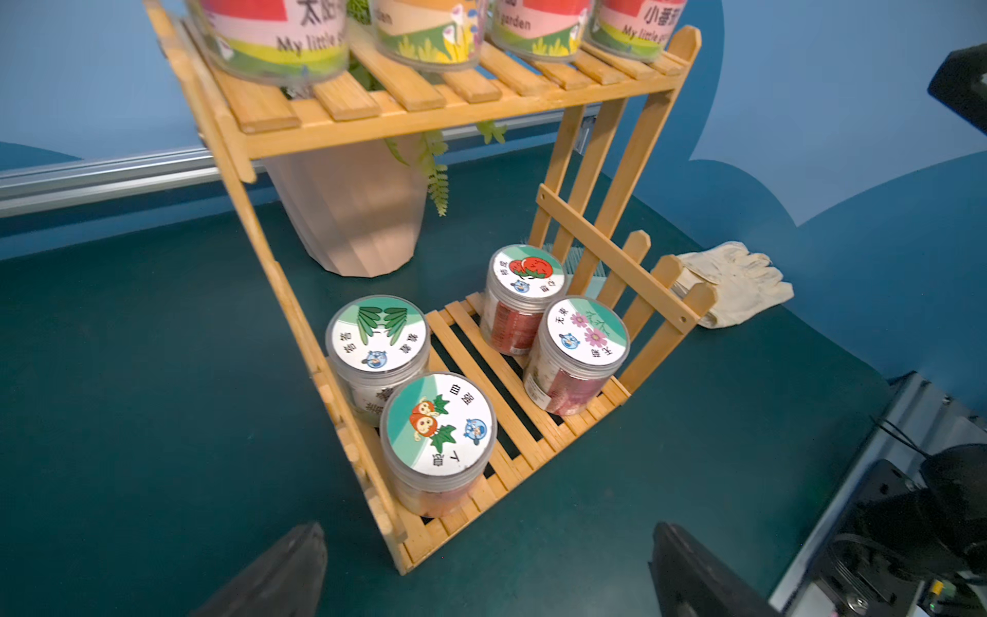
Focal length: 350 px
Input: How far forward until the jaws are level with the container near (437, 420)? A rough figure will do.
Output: 13 cm
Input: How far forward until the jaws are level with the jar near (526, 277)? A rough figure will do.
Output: 27 cm
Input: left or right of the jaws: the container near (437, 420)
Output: left
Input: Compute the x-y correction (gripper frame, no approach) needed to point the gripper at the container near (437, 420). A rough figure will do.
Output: left by 3 cm and down by 7 cm
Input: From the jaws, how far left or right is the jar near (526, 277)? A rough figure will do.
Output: right by 4 cm
